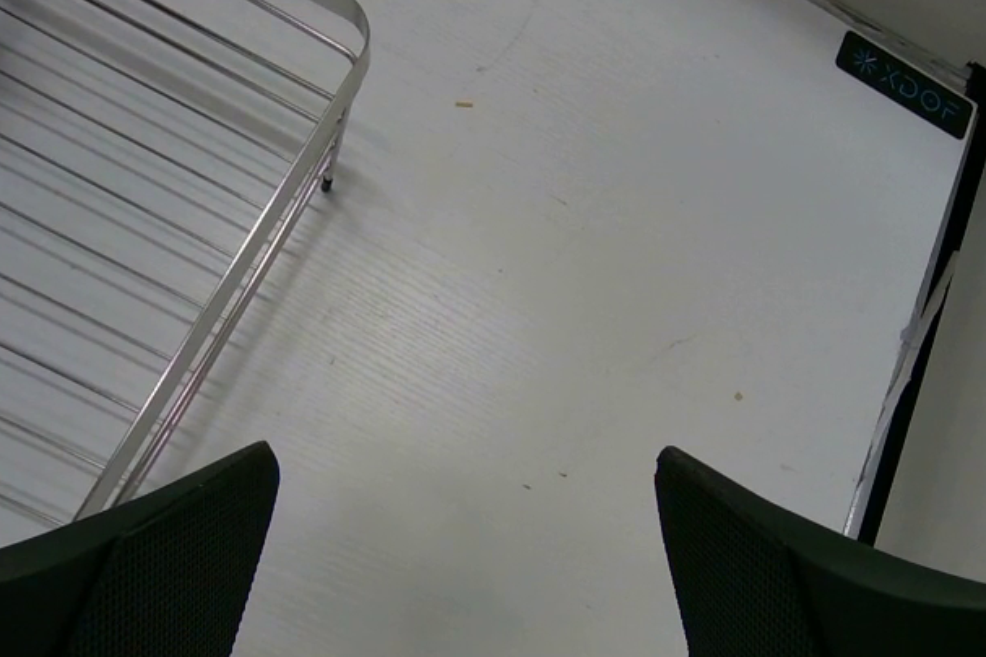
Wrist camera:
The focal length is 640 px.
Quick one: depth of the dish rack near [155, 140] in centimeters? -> About 34.9 cm.
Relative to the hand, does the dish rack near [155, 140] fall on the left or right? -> Left.
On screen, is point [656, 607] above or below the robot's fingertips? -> Below.
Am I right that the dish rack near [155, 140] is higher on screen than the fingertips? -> Yes.
